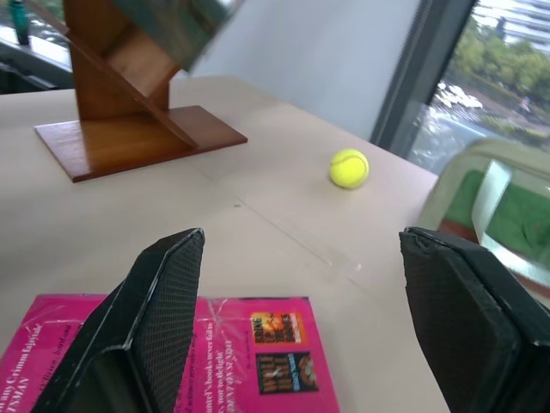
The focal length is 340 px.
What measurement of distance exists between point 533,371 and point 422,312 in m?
0.029

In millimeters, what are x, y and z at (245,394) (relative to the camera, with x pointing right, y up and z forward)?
(-17, -131, 234)

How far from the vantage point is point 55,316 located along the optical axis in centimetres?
25.3

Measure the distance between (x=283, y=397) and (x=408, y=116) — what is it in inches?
35.18

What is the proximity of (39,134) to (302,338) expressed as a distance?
47.9 centimetres

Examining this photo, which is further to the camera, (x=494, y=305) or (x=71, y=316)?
(x=71, y=316)

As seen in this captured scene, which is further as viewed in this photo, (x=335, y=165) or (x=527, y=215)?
(x=335, y=165)

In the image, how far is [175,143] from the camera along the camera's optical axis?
1.787 ft

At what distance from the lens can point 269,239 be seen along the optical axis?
16.33 inches

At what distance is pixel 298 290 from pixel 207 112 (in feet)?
1.524

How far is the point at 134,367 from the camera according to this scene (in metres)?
0.060

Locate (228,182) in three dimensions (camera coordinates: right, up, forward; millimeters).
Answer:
(-63, 35, 504)

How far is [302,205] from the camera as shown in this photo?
19.44 inches

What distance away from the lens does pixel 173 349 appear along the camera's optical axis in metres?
0.075

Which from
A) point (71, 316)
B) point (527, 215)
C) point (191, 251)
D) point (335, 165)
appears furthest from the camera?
point (335, 165)

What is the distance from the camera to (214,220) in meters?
0.424

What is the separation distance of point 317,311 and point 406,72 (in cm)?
74.9

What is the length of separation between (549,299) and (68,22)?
659mm

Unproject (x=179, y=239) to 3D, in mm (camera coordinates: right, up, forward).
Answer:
(-24, -9, 90)

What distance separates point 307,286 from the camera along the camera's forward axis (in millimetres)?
362

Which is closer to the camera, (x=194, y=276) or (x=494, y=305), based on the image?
(x=494, y=305)

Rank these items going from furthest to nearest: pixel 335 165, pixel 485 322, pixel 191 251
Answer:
pixel 335 165 > pixel 191 251 > pixel 485 322

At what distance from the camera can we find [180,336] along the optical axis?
8.0 cm
